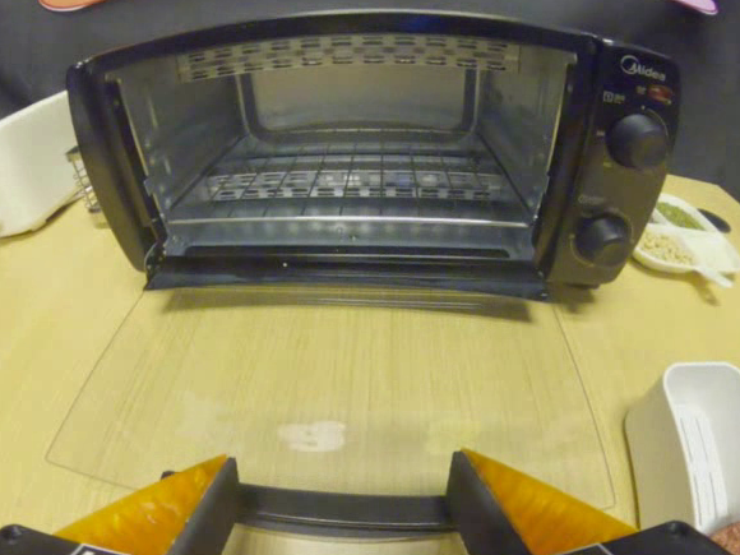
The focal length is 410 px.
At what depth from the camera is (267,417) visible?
194 millimetres

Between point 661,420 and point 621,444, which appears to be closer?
point 661,420

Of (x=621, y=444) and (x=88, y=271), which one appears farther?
(x=88, y=271)

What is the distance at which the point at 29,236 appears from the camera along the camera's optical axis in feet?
1.212

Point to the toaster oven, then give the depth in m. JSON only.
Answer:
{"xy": [378, 151], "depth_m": 0.378}

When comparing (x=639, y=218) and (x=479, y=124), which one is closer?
(x=639, y=218)

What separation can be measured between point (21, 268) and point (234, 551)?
1.299 ft

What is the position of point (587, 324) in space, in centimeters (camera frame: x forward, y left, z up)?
(25.0, -14.8, -3.4)

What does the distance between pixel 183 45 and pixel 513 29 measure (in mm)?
165

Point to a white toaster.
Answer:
(13, 165)

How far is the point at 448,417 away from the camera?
19.5cm

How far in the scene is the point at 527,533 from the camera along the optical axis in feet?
0.265

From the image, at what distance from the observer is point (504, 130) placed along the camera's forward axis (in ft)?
0.961

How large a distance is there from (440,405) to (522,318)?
0.313 feet

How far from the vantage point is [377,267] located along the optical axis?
25.6 centimetres

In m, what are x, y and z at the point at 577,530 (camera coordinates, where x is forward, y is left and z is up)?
(0.077, -0.057, -0.075)

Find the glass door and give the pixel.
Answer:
[338,387]

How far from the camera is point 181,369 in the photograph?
22.1 cm

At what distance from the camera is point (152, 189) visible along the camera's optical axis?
0.765ft

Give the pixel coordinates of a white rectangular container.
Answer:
(703, 445)

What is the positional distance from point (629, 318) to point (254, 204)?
29.0 cm
